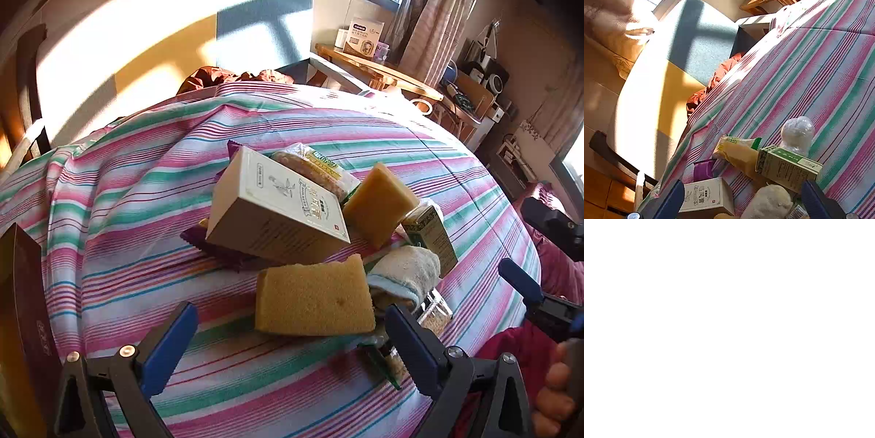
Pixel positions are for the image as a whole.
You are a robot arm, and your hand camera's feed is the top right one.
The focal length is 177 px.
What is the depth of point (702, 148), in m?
0.45
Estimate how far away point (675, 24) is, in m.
0.78
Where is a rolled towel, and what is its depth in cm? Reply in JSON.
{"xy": [764, 211], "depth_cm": 17.5}
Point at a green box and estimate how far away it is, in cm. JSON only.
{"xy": [787, 166], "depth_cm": 18.2}
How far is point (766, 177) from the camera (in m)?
0.20
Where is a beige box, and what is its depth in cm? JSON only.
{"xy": [706, 199], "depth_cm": 24.6}
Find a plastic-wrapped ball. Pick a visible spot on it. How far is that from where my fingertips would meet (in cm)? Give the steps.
Where the fingertips would meet: pixel (743, 180), depth ≈ 12.9 cm
Plastic-wrapped ball: pixel (798, 131), depth ≈ 20.6 cm
Forward = object depth − fingertip depth = 20.6 − 12.9 = 7.7 cm
Right of the fingertips ≈ 6.7 cm
Down from the fingertips ≈ -3.6 cm
Distance = √(forward² + right² + down²) = √(7.7² + 6.7² + (-3.6)²) = 10.8 cm
